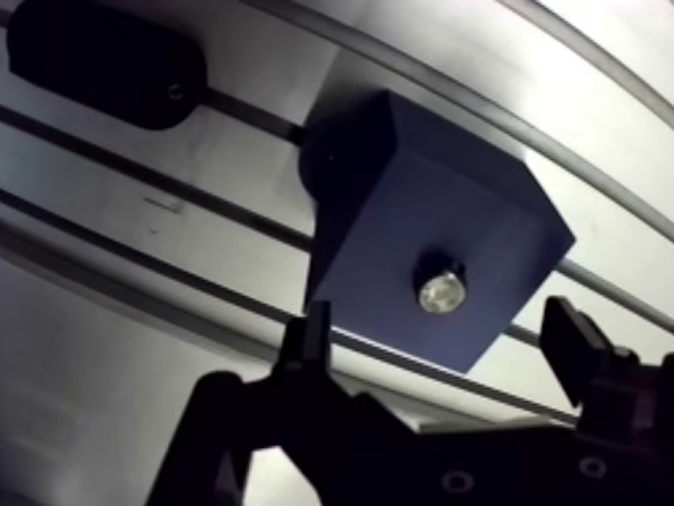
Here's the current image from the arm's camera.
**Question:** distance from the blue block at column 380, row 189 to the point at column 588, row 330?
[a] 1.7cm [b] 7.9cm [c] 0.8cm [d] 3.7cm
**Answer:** b

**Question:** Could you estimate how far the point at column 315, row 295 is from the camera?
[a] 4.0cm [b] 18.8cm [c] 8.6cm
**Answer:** b

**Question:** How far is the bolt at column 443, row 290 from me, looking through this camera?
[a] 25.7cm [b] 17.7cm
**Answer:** b

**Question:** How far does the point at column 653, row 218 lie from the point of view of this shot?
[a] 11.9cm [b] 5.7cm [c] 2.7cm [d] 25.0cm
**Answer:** d

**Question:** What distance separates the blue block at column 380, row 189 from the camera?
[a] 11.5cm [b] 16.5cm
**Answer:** b

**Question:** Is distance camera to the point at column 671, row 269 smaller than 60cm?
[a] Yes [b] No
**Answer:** a

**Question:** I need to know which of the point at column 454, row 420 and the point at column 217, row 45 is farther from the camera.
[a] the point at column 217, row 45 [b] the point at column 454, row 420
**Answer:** b

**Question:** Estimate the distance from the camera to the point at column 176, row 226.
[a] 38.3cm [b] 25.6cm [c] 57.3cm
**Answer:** b

